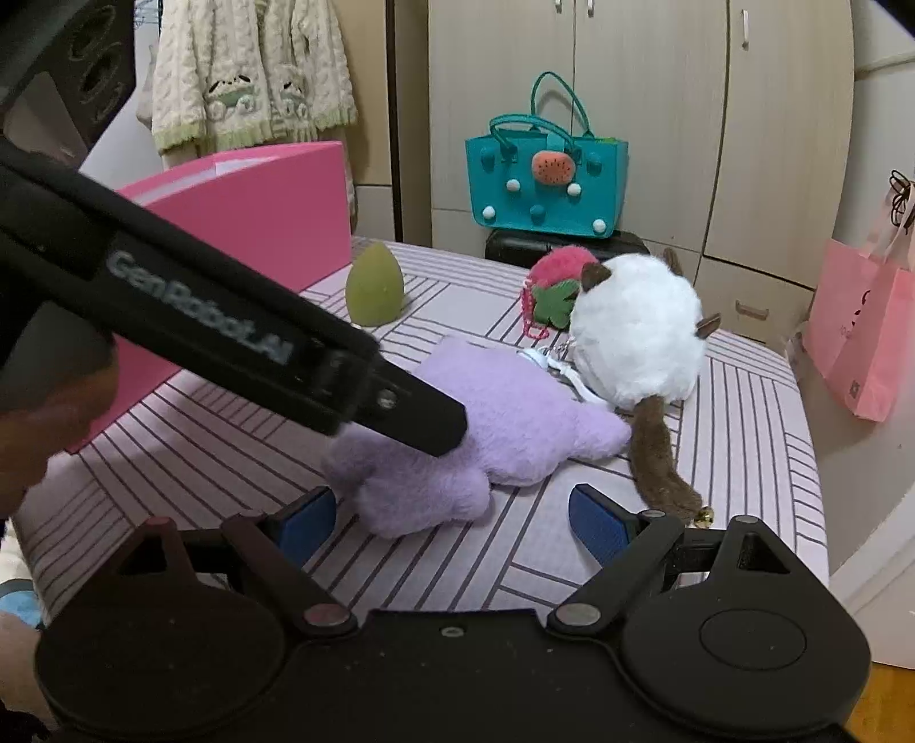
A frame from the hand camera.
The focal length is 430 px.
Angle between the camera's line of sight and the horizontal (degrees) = 36
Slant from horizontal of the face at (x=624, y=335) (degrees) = 54
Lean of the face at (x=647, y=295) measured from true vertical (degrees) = 56
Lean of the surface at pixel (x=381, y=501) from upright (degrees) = 49
